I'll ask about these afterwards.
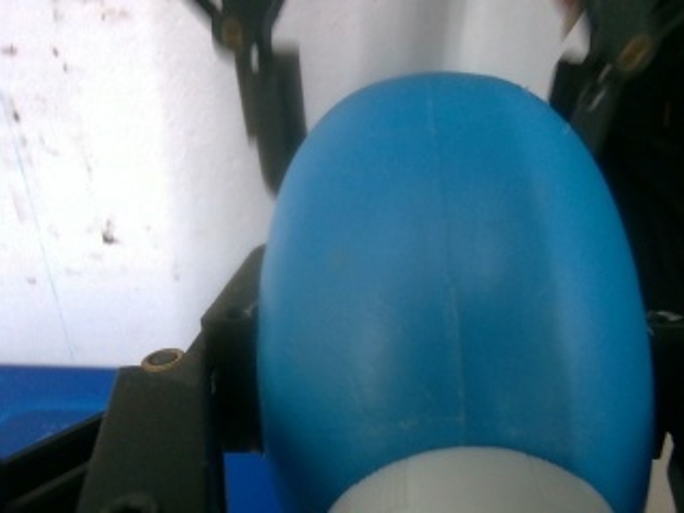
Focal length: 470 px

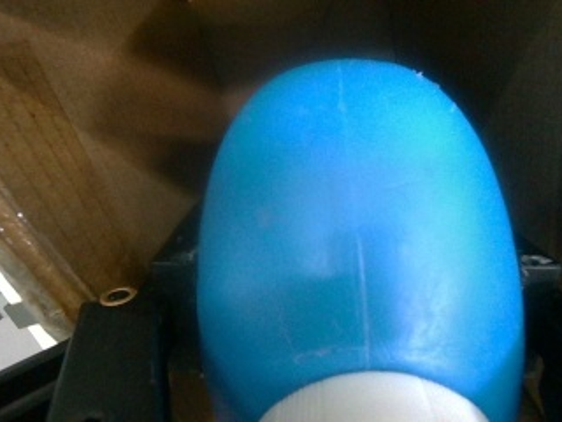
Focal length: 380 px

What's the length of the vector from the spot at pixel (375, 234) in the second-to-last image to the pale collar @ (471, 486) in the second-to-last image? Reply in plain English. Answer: As the crow flies, the spot at pixel (375, 234) in the second-to-last image to the pale collar @ (471, 486) in the second-to-last image is 3.6 centimeters.
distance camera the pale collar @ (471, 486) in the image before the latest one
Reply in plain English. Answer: The z-distance from the camera to the pale collar @ (471, 486) in the image before the latest one is 5.4 centimeters.
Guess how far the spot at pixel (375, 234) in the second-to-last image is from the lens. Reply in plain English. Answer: The camera sees the spot at pixel (375, 234) in the second-to-last image at a depth of 7.0 centimeters.
